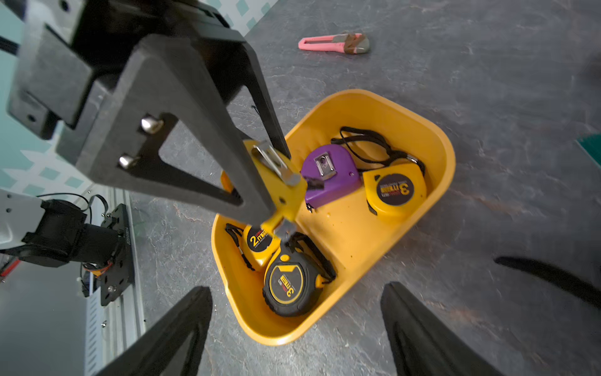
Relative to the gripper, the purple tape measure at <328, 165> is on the right.
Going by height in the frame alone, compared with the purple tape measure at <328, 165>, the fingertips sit lower.
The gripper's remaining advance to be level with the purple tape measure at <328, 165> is 18.5 cm.
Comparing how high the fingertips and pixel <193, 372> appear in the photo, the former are higher.
